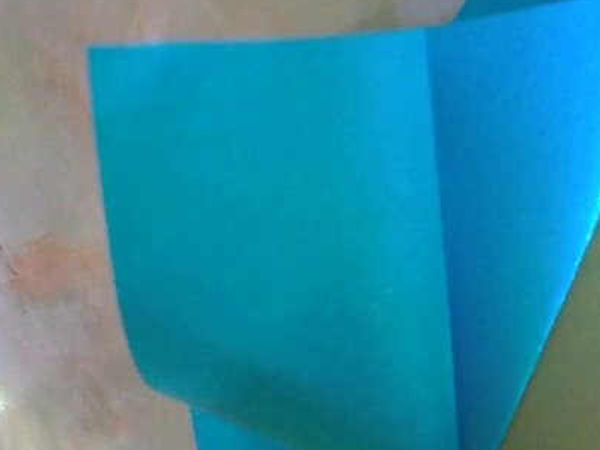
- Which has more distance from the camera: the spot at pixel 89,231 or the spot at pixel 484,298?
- the spot at pixel 89,231
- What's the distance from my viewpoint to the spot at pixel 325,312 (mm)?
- about 79 mm
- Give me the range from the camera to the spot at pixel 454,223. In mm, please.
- about 62 mm
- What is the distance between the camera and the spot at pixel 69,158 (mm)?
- about 123 mm
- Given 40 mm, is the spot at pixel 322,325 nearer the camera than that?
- nope
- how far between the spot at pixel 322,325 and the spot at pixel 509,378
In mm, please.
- about 27 mm
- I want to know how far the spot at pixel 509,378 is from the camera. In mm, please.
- about 62 mm
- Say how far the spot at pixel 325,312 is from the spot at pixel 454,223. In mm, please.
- about 24 mm
